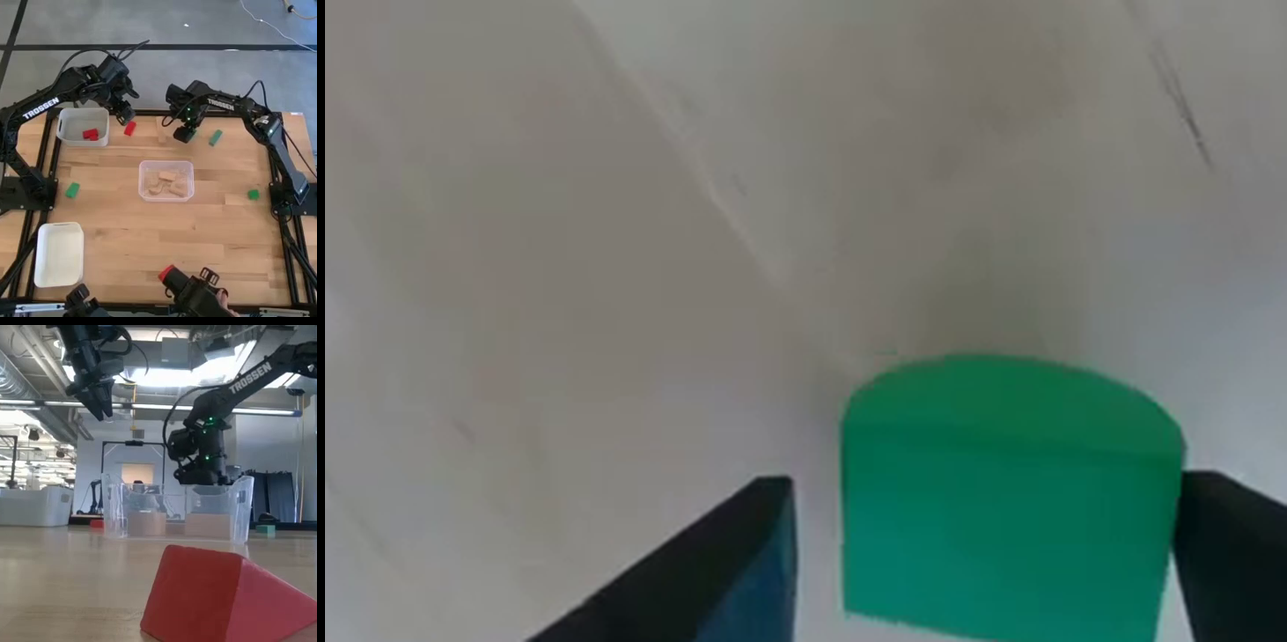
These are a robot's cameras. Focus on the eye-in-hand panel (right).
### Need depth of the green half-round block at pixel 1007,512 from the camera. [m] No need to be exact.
0.11

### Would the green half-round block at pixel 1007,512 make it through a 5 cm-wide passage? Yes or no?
Yes

